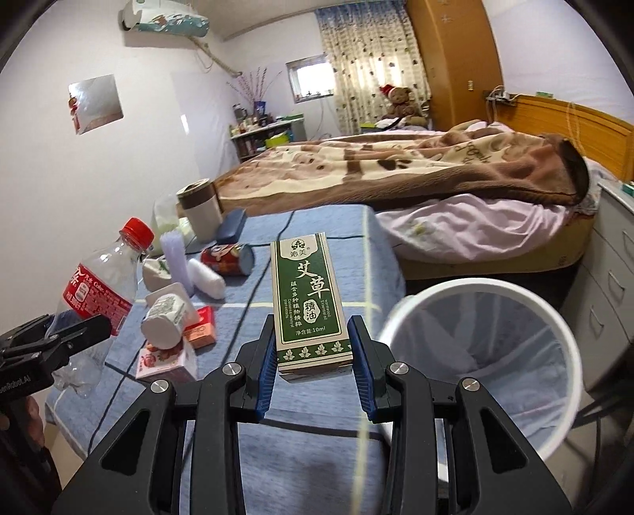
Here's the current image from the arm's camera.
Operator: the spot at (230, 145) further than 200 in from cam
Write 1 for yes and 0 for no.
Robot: 0
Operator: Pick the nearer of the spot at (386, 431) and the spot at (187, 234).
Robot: That's the spot at (386, 431).
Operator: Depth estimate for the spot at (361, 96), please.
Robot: It's 81.8 in away.
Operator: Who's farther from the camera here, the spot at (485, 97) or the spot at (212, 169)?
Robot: The spot at (212, 169) is farther.
